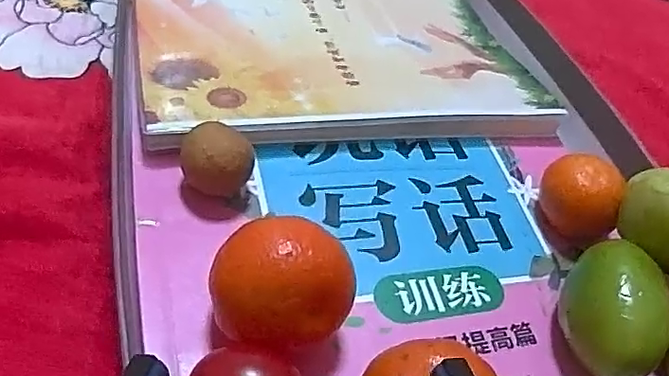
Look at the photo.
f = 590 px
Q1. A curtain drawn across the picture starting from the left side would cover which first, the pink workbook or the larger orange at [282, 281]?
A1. the larger orange

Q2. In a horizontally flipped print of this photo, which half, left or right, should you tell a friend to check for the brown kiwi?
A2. right

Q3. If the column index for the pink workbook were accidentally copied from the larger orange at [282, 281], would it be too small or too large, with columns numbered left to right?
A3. too small

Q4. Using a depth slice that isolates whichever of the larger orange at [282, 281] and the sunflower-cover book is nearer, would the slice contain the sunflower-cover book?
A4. no

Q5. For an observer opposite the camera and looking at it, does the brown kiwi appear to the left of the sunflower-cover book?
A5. no

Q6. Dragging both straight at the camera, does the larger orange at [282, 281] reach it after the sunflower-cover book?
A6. no

